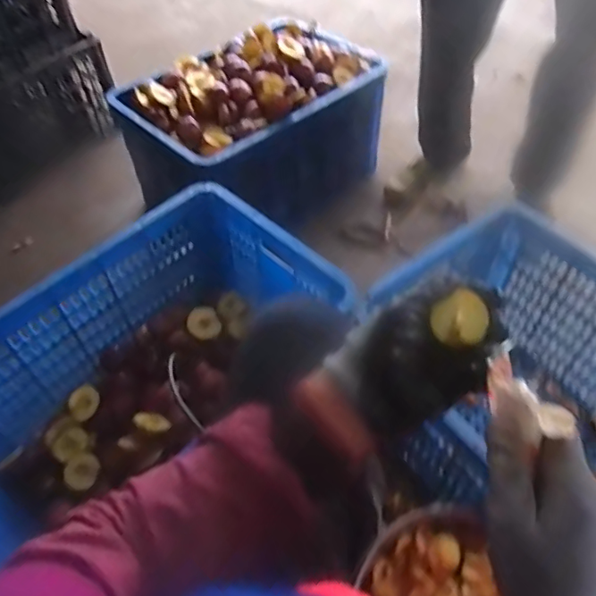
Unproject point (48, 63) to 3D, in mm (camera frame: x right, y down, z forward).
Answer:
(-664, -626, 1371)

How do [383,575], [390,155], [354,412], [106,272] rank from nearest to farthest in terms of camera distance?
[354,412] → [383,575] → [106,272] → [390,155]

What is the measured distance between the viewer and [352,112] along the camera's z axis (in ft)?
3.937

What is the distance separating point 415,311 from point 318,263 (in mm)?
434

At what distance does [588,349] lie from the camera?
90.9cm

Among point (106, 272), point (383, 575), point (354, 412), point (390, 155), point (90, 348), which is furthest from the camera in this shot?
point (390, 155)

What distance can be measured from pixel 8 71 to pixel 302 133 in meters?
0.809

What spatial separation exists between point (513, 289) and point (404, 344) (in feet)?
2.202

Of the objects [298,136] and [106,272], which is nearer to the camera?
[106,272]

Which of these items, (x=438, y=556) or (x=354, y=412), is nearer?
(x=354, y=412)

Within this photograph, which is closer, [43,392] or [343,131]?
[43,392]

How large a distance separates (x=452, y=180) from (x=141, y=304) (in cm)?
83.2

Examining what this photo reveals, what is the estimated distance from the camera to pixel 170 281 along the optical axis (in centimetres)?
101.2

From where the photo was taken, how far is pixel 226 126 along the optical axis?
107.0cm

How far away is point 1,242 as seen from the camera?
1.241 metres

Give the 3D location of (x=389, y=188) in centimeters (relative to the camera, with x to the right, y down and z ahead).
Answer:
(24.1, -28.9, 136.1)

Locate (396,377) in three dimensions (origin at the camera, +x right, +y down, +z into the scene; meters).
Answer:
(0.067, 0.052, 0.368)

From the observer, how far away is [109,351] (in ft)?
3.256

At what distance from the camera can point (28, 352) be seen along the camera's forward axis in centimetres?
85.1

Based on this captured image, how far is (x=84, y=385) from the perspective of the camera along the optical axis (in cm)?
96.3

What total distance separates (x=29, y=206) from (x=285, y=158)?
613 millimetres

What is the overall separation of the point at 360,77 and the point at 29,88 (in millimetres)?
922

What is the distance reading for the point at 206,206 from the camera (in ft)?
3.160
